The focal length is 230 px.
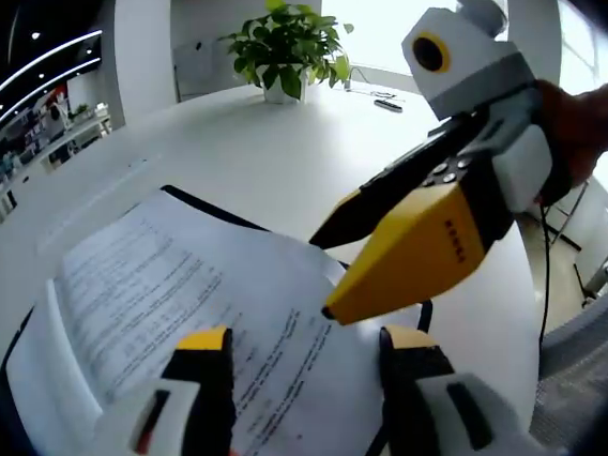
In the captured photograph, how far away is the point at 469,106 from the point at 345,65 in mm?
657

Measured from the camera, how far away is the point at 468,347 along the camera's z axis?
0.112m

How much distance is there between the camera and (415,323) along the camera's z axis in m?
0.126

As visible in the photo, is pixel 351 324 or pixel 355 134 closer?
pixel 351 324

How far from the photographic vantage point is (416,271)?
54mm

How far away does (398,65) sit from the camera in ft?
5.124

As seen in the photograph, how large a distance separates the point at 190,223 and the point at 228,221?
0.038 meters

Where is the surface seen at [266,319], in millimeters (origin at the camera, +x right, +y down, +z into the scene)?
(-23, 55, 126)

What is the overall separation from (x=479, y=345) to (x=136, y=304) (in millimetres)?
252

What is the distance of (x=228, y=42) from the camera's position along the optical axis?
1916mm

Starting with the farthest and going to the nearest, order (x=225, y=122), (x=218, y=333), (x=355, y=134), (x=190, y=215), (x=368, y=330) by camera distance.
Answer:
(x=225, y=122)
(x=355, y=134)
(x=190, y=215)
(x=368, y=330)
(x=218, y=333)

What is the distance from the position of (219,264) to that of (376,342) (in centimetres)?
11.9

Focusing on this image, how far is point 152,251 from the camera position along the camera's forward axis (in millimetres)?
165

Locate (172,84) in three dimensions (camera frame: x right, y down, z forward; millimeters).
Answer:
(-1620, -1769, 2011)

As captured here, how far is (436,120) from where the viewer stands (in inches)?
24.22

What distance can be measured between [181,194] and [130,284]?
0.443 feet

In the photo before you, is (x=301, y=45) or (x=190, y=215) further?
(x=301, y=45)

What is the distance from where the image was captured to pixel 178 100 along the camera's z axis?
8.563 feet

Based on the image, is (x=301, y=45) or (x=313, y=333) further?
(x=301, y=45)

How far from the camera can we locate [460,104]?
0.319 ft

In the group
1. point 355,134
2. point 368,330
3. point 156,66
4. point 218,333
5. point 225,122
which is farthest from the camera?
point 156,66

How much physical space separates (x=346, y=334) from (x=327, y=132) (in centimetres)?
37.4

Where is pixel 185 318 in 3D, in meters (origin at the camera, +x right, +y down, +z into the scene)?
(-0.076, 0.058, 0.122)
